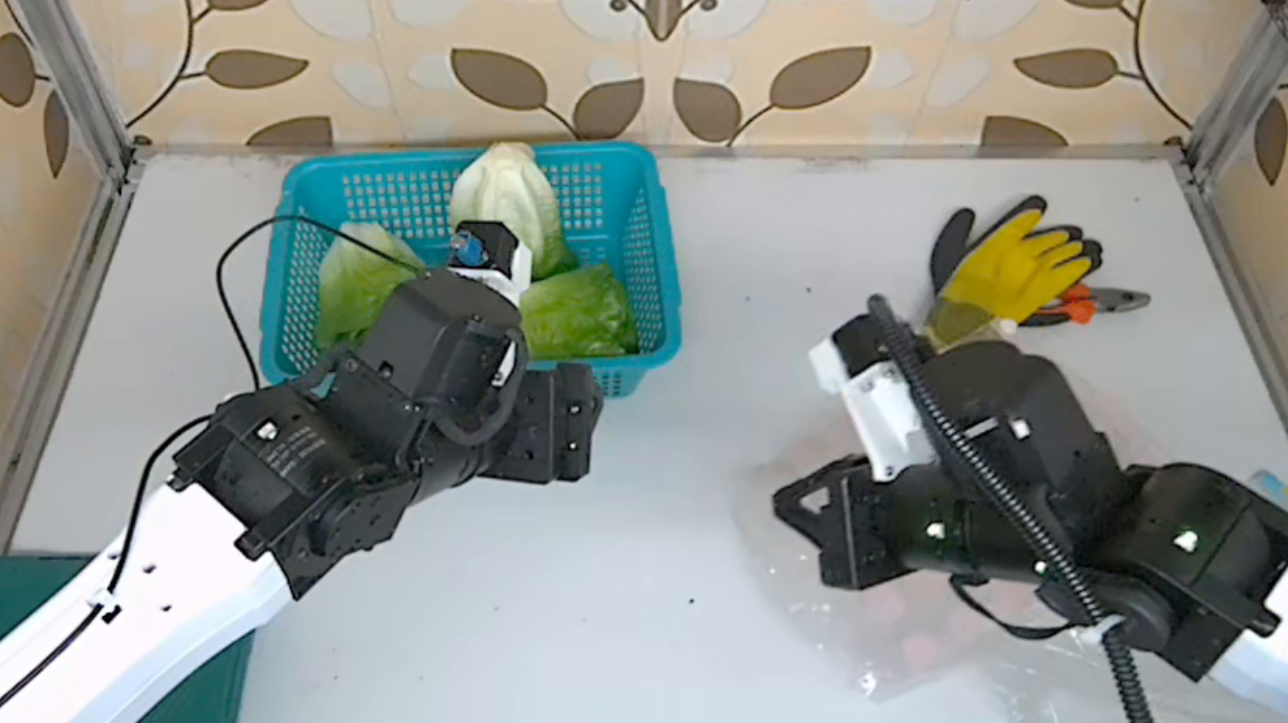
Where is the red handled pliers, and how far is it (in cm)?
(1078, 303), 107.8 cm
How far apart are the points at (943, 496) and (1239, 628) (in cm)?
15.8
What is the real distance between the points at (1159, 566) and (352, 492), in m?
0.347
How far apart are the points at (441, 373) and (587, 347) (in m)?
0.426
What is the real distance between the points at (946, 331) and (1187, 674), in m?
0.564
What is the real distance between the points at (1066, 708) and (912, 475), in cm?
34.7
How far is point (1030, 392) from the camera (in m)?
0.525
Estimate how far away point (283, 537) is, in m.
0.471
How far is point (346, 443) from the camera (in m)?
0.511
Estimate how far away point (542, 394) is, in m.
0.643
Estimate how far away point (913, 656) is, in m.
0.801
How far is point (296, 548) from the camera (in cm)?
48.1
